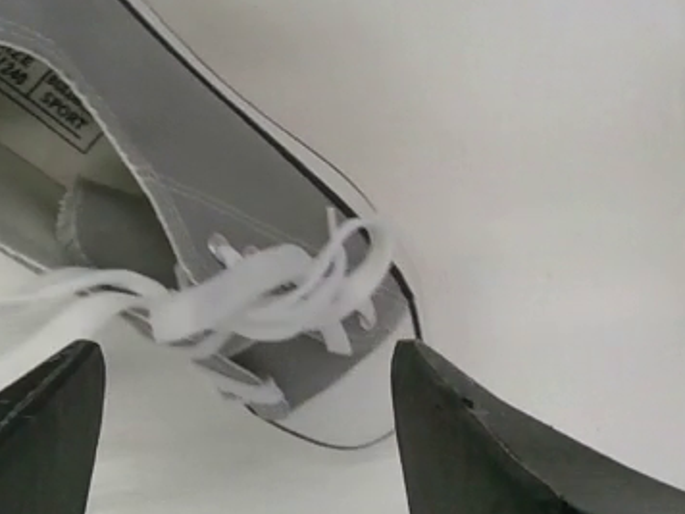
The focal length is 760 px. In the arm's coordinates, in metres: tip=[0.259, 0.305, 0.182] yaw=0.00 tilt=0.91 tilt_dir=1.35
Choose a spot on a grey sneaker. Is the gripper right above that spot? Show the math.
Grey sneaker: pixel (177, 249)
Spot straight below the gripper: (140, 311)
Offset right in the picture ≈ -0.005 m (measured in the arm's xy plane; from this camera angle, the point appears right of the landing spot)
Offset up in the picture ≈ 0.023 m
Picture right, in the arm's axes = (cos(yaw), sin(yaw)) = (cos(0.00), sin(0.00)) = (1.000, 0.000)
Picture up, in the arm's axes = (-sin(yaw), cos(yaw)) = (0.000, 1.000)
Move = offset right · picture right + offset up · picture up = -0.005 · (1.000, 0.000) + 0.023 · (0.000, 1.000) = (-0.005, 0.023) m
Goal = tip + move = (0.259, 0.305) + (-0.005, 0.023) = (0.254, 0.328) m
Distance to move = √((-0.005)² + 0.023²) = 0.024 m
Lined up (within 0.02 m)? 0.024 ≥ 0.02, so no
